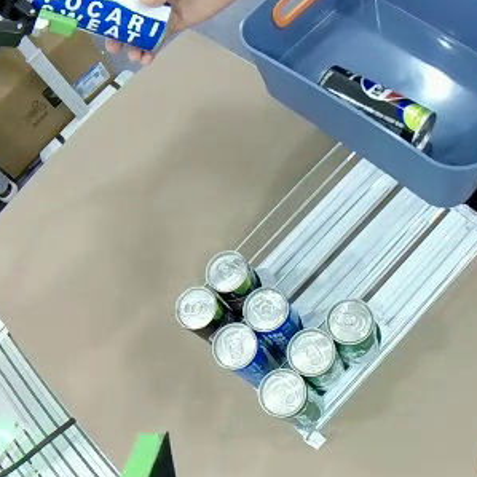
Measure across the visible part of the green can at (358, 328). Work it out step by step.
True size ≈ 4.7 cm
Edges: (333, 341), (373, 321)
Apparent size = sqrt((373 - 333)^2 + (341 - 321)^2) = 45 px
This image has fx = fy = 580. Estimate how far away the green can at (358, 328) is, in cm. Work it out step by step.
Distance = focal length * true size / apparent size = 580 * 4.7 / 45 = 60.6 cm
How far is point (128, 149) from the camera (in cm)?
90.2
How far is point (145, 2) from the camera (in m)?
0.463
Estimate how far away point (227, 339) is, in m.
0.620
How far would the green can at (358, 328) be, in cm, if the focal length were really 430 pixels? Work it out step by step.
Distance = focal length * true size / apparent size = 430 * 4.7 / 45 = 44.9 cm
